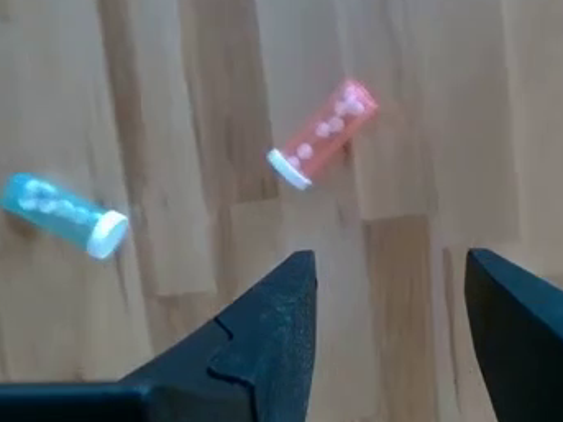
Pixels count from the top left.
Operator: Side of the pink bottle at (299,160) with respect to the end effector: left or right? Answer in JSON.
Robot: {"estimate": "left"}
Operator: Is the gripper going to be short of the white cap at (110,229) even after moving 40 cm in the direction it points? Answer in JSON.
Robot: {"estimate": false}
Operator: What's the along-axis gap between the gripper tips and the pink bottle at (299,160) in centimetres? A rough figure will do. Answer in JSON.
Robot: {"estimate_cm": 18}
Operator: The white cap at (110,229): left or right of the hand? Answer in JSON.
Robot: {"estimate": "left"}
